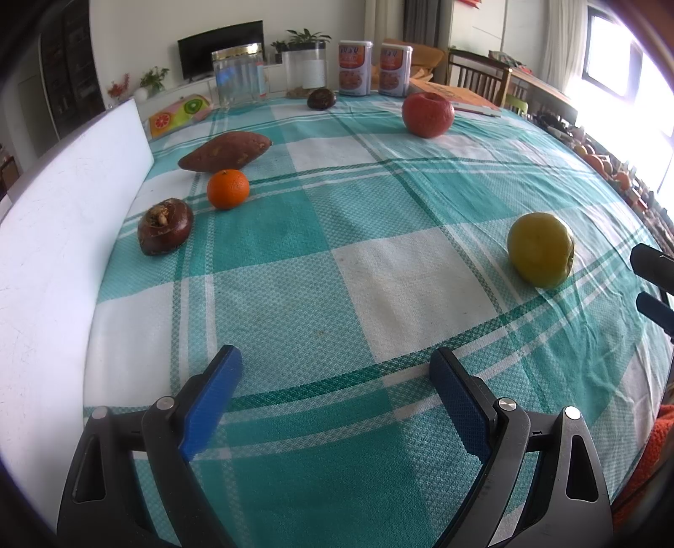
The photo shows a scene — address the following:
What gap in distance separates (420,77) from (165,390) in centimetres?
200.0

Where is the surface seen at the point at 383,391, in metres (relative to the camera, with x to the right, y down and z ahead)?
(0.022, 0.049, 0.106)

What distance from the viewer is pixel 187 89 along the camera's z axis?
5.667ft

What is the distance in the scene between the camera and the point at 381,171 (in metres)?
0.22

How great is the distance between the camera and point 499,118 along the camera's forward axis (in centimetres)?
42.2

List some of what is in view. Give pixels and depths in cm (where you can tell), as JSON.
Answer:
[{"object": "chestnut-brown bulb", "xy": [165, 226], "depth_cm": 14.5}, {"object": "red apple", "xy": [428, 114], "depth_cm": 25.1}, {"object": "sweet potato", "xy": [226, 151], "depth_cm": 20.2}, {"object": "white board", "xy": [63, 236]}]

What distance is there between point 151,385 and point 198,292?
0.06m

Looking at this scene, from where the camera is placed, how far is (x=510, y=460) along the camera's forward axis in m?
0.04

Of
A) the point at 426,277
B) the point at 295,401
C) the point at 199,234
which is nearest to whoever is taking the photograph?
the point at 295,401

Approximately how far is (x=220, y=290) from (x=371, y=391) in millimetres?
98

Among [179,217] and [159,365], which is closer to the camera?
[159,365]

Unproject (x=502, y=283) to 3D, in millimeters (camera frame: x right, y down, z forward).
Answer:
(108, 3, 141)

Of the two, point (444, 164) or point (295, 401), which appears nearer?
point (295, 401)

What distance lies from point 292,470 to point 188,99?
0.54 metres

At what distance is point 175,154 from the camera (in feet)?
0.88

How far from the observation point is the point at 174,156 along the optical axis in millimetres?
264

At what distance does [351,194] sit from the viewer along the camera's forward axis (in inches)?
7.53

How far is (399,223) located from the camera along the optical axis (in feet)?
0.57
